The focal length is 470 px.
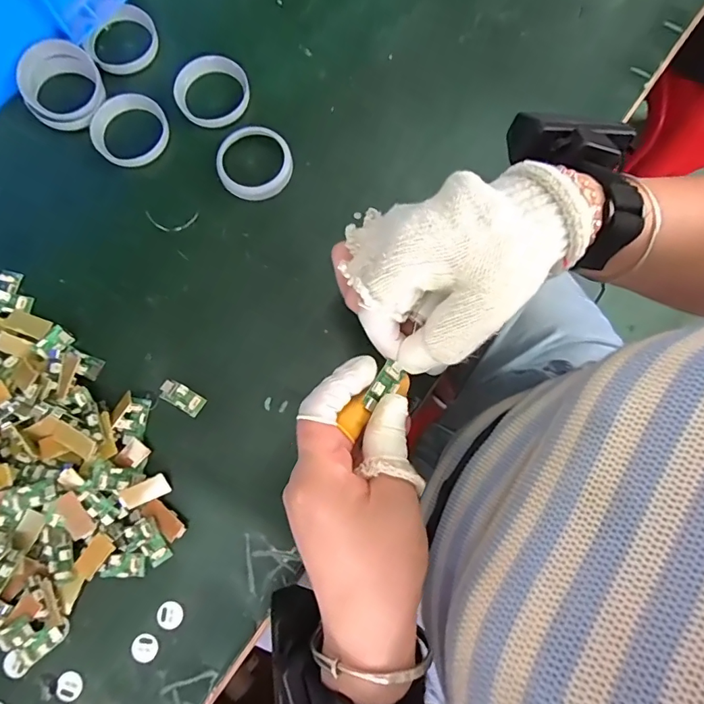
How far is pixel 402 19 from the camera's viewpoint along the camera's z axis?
394 mm

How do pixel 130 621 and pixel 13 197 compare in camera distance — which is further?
pixel 13 197

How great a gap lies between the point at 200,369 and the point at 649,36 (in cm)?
46.4

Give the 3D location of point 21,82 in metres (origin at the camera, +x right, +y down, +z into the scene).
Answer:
(-0.262, -0.213, 0.370)

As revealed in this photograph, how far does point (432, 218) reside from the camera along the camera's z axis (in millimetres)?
236

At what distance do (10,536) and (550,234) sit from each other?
1.278 ft

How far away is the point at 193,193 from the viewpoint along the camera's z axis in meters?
0.373

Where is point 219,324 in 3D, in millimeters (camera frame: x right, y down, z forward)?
(-100, -21, 354)

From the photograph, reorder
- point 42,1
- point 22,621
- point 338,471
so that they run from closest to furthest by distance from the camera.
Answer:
point 338,471 < point 22,621 < point 42,1

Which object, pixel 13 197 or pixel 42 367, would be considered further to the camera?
pixel 13 197

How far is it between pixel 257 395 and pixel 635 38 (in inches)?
17.05

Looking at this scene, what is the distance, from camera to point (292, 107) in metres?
0.388

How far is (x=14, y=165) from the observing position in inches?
15.01

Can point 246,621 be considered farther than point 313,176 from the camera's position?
No

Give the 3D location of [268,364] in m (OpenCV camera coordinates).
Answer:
(-0.062, 0.009, 0.348)

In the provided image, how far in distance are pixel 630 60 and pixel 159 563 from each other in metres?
0.538

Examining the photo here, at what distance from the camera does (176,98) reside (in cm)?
38.1

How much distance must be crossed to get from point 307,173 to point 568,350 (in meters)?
0.325

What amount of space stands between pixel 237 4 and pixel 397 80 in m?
0.160

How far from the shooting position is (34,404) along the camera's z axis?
1.050 ft

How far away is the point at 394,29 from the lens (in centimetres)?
39.4

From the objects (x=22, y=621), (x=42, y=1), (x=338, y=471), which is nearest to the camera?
(x=338, y=471)

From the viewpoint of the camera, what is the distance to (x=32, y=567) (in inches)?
12.43
